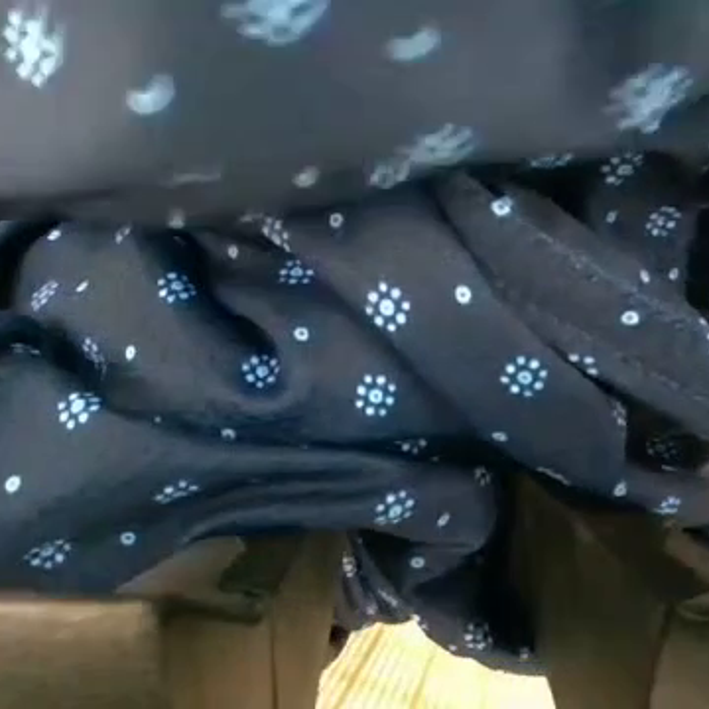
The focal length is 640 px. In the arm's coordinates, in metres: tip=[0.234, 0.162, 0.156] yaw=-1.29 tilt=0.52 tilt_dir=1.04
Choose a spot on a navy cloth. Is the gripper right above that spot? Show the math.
Navy cloth: pixel (402, 394)
Spot straight below the gripper: (427, 473)
Gap right in the picture ≈ 0.007 m (measured parallel to the ground, though from here the point appears left of the landing spot)
Gap up in the picture ≈ 0.015 m
Picture right, in the arm's axes = (cos(yaw), sin(yaw)) = (cos(-1.29), sin(-1.29)) = (0.277, -0.961)
Picture up, in the arm's axes = (-sin(yaw), cos(yaw)) = (0.961, 0.277)
Move = gap right × picture right + gap up × picture up = 0.007 × (0.277, -0.961) + 0.015 × (0.961, 0.277) = (0.016, -0.003) m
New position = tip + move = (0.234, 0.162) + (0.016, -0.003) = (0.250, 0.159) m
Distance to move = √(0.016² + (-0.003)²) = 0.016 m
Lined up (within 0.02 m)? 0.016 < 0.02, so yes
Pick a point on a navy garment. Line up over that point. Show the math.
Navy garment: pixel (420, 532)
Spot straight below the gripper: (427, 473)
Gap right in the picture ≈ 0.008 m
Gap up in the picture ≈ -0.002 m
Picture right, in the arm's axes = (cos(yaw), sin(yaw)) = (cos(-1.29), sin(-1.29)) = (0.277, -0.961)
Picture up, in the arm's axes = (-sin(yaw), cos(yaw)) = (0.961, 0.277)
Move = gap right × picture right + gap up × picture up = 0.008 × (0.277, -0.961) + (-0.002) × (0.961, 0.277) = (0.000, -0.008) m
New position = tip + move = (0.234, 0.162) + (0.000, -0.008) = (0.234, 0.154) m
Distance to move = √(0.000² + (-0.008)²) = 0.008 m
Lined up before the move (within 0.02 m)? 0.008 < 0.02, so yes
